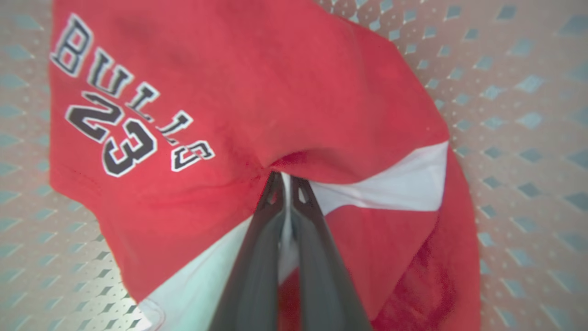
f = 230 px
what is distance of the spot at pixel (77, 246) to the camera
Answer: 139 mm
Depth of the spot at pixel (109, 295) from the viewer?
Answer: 160 mm
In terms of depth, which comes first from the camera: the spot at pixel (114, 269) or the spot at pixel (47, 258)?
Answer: the spot at pixel (47, 258)
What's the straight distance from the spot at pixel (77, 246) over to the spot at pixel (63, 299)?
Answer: 32 mm
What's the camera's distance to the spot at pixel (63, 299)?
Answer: 130 mm
